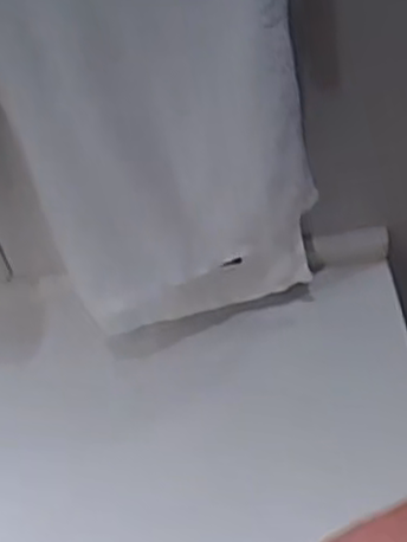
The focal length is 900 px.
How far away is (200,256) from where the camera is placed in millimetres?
677

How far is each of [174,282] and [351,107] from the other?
0.192 m

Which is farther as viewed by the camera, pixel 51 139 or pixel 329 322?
pixel 329 322

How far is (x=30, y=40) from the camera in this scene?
53.4cm

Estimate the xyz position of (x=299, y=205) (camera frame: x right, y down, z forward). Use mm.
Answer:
(73, -49, 682)

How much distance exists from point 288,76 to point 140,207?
139 millimetres

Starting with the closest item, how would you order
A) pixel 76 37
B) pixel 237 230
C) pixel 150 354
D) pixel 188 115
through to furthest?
1. pixel 76 37
2. pixel 188 115
3. pixel 237 230
4. pixel 150 354

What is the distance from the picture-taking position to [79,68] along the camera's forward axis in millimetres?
541

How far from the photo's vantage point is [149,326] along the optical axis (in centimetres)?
76.9

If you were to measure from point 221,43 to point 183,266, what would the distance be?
0.654ft

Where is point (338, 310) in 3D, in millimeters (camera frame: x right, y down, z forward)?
(119, 35, 780)

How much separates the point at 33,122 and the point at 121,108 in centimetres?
6.3

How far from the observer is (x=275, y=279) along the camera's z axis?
0.730 m

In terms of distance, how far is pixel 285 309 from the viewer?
0.768 meters

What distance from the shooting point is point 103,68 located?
53.8 centimetres

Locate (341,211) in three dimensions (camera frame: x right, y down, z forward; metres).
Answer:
(0.118, -0.051, 0.768)

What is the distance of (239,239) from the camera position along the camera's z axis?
0.675 metres

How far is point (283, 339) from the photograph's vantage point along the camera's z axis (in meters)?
0.774

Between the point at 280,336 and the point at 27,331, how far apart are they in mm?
229

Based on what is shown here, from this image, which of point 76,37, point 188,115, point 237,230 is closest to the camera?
point 76,37

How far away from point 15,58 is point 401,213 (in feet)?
1.251

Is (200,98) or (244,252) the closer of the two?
(200,98)

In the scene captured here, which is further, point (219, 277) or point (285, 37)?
point (219, 277)
